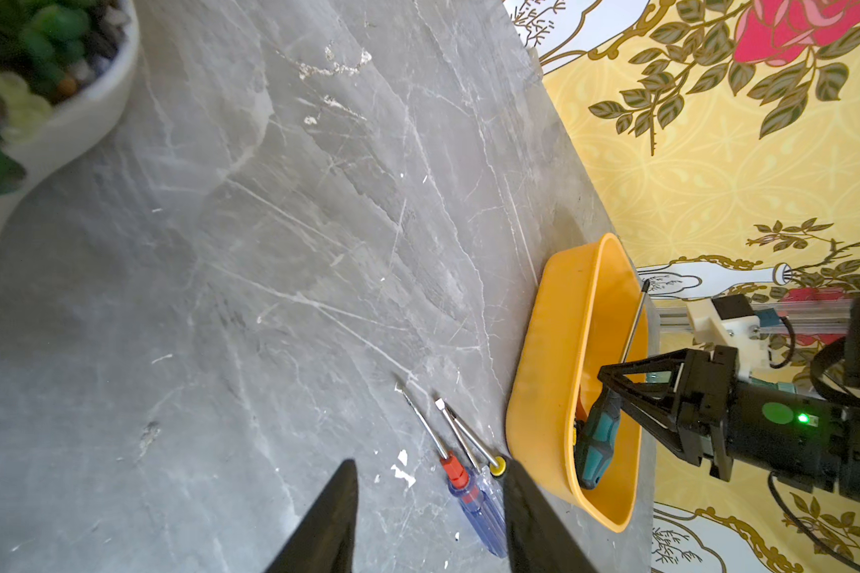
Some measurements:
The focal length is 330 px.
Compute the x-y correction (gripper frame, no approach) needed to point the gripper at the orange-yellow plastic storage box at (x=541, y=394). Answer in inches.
right 3.7 in, down 4.3 in
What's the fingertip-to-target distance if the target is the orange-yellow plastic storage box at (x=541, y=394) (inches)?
8.1 in
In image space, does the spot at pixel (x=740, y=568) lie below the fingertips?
yes
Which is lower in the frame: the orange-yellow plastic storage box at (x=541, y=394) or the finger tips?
the finger tips
